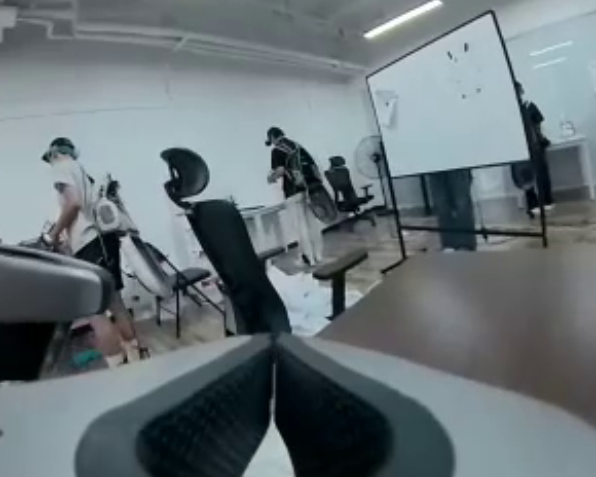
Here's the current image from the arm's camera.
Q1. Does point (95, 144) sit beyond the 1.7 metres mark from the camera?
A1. Yes.

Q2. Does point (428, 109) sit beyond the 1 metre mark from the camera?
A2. Yes.

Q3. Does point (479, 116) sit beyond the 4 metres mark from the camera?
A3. No.

